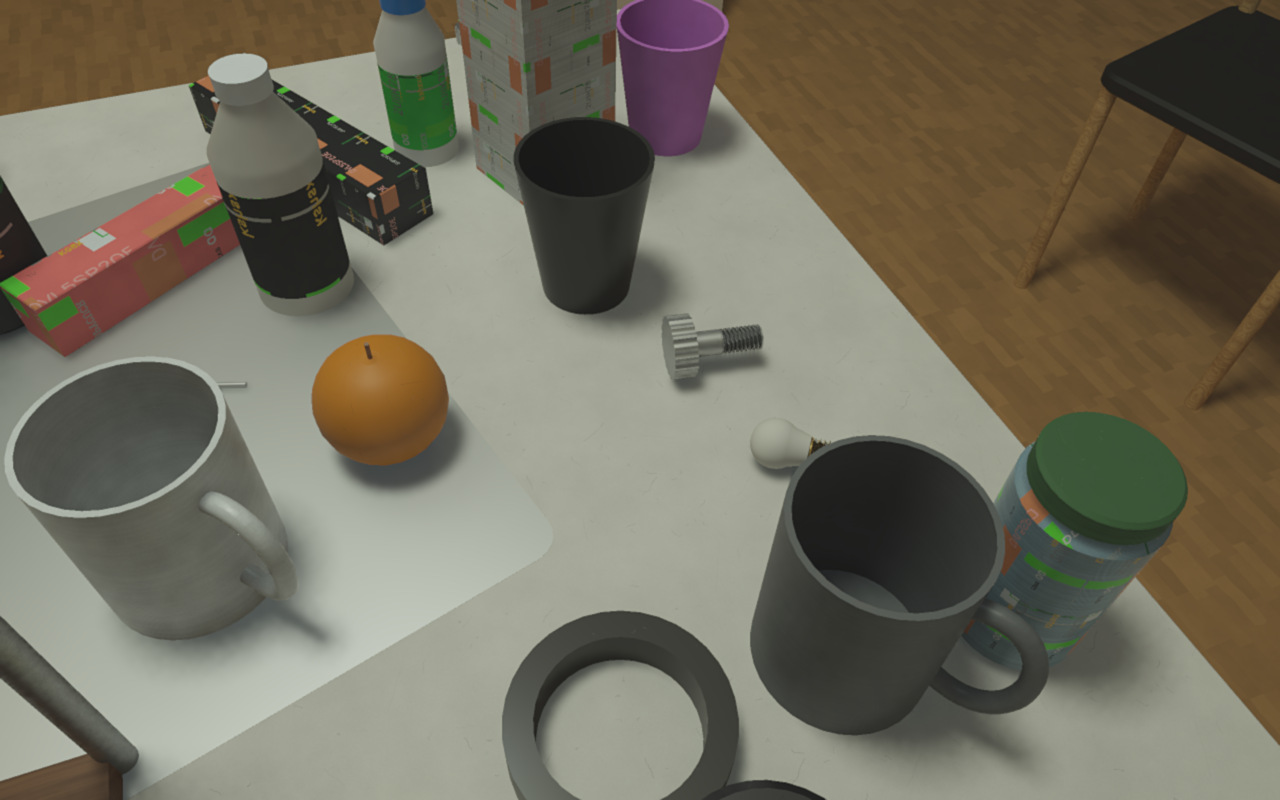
Operator: what depth is the bottle at (276,192) at
(A) 0.522 m (B) 1.107 m
Robot: A
Operator: How far back from the lens is the bulb at (782,444)?
(A) 0.959 m (B) 0.506 m
Robot: B
Operator: Between the mug at (168,532) and the cup at (584,228), which is nearer the lens?
(A) the cup (B) the mug
Robot: B
Operator: What's the camera's distance to pixel (204,121)?
(A) 1.597 m (B) 0.471 m (C) 1.063 m (D) 0.707 m
Robot: D
Operator: I want to know how far pixel (1027,560) is from the camera.
(A) 1.099 m (B) 0.657 m (C) 1.839 m (D) 0.392 m
Robot: D
Operator: For pixel (1201,664) and pixel (428,111), which is farther from the camera?
(A) pixel (428,111) (B) pixel (1201,664)
Robot: A
Operator: How far from the camera would you say pixel (960,87) is?
(A) 2.322 m (B) 1.271 m
Robot: A
Operator: Given pixel (531,736) and pixel (779,448), return the one closer to the camera.
(A) pixel (531,736) (B) pixel (779,448)
Robot: A
